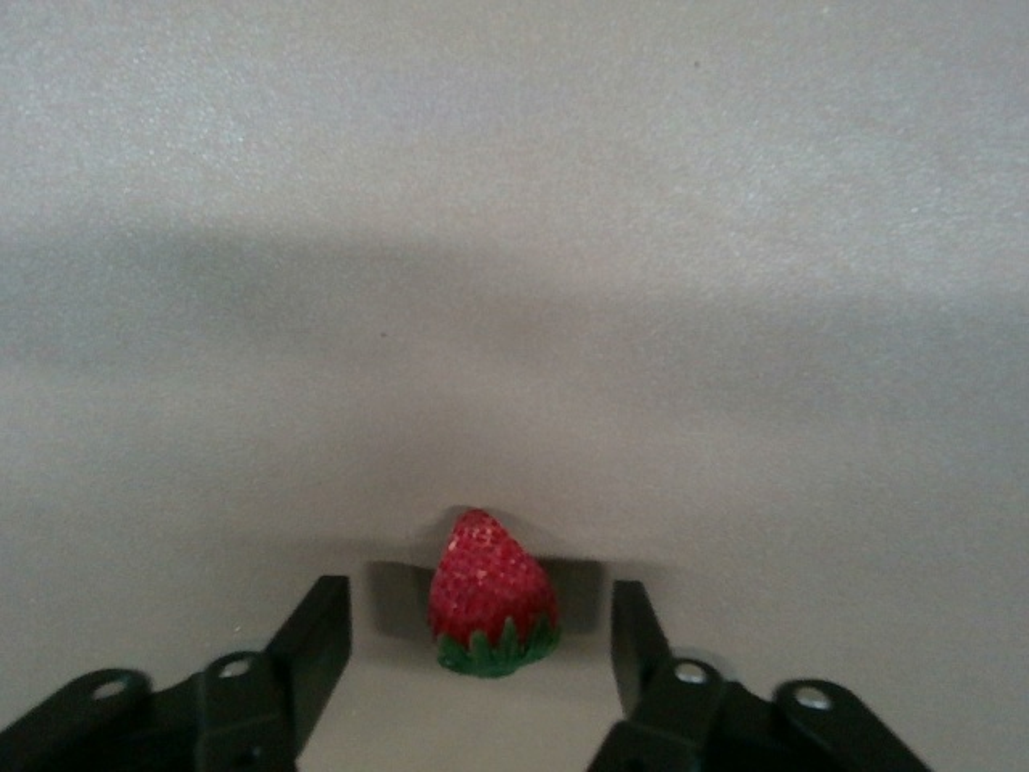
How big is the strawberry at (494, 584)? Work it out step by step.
True span ≈ 3.5 cm
Endpoints: (494, 518), (494, 676)
Span in pixels = 676 - 518 = 158 px
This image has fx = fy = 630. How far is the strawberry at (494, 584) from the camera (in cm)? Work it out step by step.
Depth = focal length · true span / span in pixels = 630 · 3.5 / 158 = 14.0 cm
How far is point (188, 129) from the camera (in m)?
0.132
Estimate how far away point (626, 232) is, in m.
0.135
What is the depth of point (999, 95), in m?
0.127
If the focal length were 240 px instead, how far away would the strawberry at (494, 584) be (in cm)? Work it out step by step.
Depth = focal length · true span / span in pixels = 240 · 3.5 / 158 = 5.3 cm
